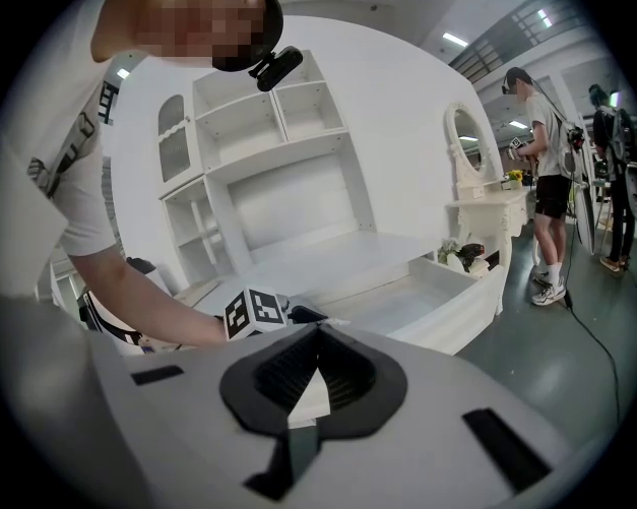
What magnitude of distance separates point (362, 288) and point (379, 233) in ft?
1.104

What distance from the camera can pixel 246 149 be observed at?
2.448 ft

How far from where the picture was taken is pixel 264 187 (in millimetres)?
837

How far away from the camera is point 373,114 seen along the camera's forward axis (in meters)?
0.759

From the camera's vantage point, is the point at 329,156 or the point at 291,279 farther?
the point at 329,156

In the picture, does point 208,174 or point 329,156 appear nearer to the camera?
point 208,174

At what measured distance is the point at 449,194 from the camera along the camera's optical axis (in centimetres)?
94.1

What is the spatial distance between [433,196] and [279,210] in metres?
1.091

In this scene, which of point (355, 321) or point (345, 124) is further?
point (345, 124)

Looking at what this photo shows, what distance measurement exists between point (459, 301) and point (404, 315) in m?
0.161

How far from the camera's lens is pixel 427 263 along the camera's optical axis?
396 mm

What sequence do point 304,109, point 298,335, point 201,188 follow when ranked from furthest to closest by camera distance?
point 304,109
point 201,188
point 298,335

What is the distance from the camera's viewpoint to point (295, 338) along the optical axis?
87 millimetres

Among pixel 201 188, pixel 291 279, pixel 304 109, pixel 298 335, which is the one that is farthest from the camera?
pixel 304 109

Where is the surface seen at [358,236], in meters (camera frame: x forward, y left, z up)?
(0.769, -0.203, 0.094)

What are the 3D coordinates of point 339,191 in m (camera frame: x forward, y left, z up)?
(0.890, -0.130, 0.385)

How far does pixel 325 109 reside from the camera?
0.654m

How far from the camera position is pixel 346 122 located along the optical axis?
0.579m

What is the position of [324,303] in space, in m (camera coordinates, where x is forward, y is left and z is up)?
(0.470, -0.019, -0.153)

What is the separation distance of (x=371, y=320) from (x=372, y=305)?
0.062 meters

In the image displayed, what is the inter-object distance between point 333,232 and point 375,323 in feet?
2.143

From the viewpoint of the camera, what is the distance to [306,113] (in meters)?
0.737

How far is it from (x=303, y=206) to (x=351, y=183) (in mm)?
307
